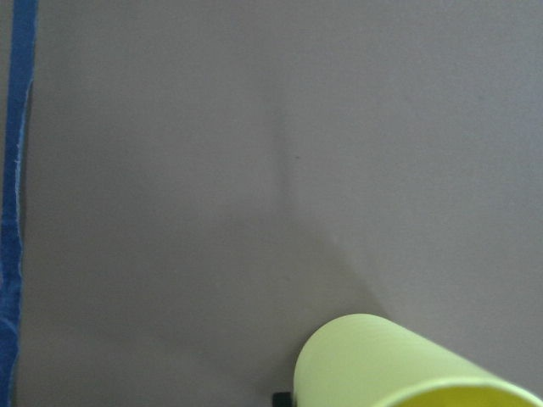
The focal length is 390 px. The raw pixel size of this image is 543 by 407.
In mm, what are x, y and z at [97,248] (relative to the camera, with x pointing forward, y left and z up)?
(169, 75, -18)

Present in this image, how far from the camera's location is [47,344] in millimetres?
170

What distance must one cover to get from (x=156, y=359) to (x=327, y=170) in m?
0.112

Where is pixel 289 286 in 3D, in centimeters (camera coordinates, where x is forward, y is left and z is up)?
(17.5, -0.8, -3.6)

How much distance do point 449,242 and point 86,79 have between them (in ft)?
0.571

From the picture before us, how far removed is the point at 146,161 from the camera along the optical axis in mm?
169

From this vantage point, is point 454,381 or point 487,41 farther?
point 487,41

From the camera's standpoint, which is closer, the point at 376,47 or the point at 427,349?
the point at 427,349

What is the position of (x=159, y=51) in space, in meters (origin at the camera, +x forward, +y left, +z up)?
(0.168, 0.048, 0.066)

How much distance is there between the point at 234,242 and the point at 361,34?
106mm

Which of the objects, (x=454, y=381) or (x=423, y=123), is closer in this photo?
(x=454, y=381)

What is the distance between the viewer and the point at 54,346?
0.170 meters

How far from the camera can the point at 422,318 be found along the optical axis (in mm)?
180

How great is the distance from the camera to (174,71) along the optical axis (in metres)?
0.168

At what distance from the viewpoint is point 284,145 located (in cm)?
17.3

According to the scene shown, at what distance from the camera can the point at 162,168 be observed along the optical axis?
6.69 inches

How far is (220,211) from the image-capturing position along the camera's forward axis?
172 mm

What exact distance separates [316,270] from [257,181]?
0.154 feet

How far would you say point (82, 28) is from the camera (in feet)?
0.542

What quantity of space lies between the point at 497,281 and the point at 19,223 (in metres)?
0.213

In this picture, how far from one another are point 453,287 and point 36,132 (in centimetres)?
19.5
